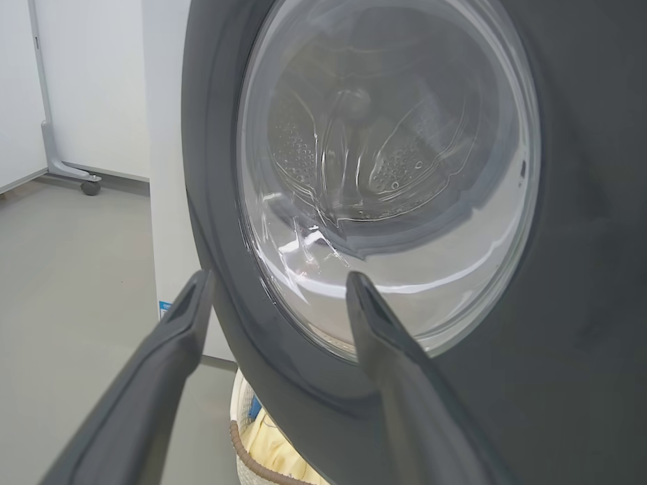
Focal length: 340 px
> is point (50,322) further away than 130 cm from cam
No
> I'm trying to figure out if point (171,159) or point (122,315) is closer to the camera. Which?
Point (171,159)
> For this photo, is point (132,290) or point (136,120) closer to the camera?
Point (132,290)
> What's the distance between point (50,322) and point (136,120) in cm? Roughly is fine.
64 cm
